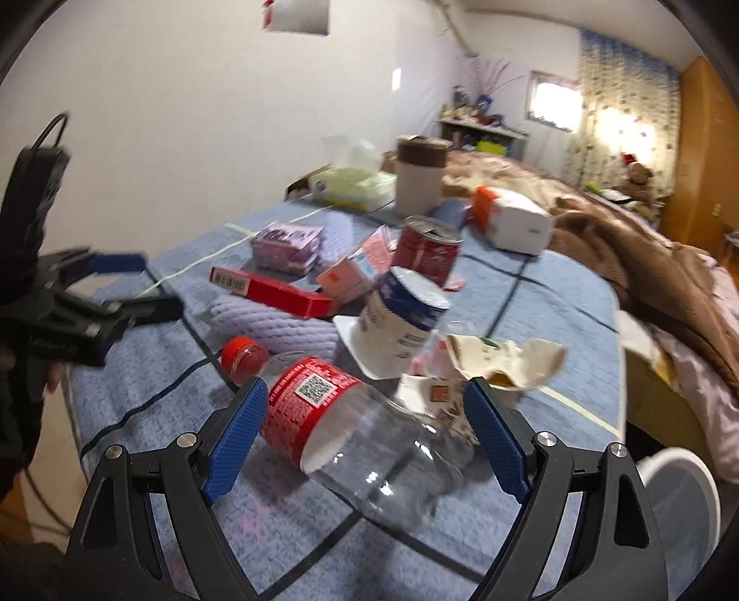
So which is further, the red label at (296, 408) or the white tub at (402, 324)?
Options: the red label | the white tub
the white tub
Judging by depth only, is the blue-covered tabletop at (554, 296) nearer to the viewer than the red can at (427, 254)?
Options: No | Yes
No
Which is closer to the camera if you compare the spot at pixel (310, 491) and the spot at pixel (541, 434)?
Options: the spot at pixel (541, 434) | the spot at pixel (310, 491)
the spot at pixel (541, 434)
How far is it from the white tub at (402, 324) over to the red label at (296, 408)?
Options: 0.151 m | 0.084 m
0.084 m
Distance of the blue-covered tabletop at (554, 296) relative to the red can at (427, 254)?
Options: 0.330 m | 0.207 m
0.207 m
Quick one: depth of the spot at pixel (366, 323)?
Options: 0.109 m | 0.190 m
0.190 m
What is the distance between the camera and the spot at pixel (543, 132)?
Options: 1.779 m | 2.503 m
1.779 m
